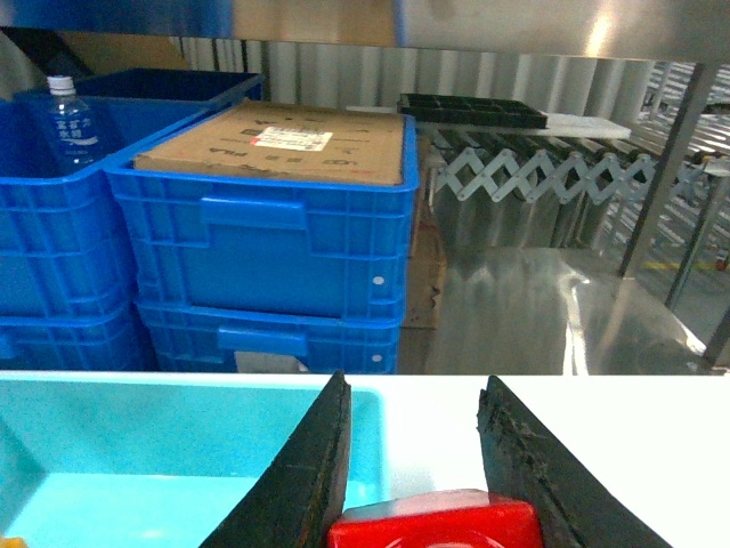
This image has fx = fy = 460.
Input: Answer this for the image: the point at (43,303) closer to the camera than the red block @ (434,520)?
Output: No.
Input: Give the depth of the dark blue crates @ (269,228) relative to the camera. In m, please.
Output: Around 0.475m.
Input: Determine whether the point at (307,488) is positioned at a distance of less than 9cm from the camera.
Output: Yes.
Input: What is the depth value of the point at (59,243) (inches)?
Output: Around 17.8in.
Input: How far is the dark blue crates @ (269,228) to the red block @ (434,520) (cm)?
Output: Around 43.3cm.
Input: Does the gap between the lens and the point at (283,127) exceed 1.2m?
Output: No.
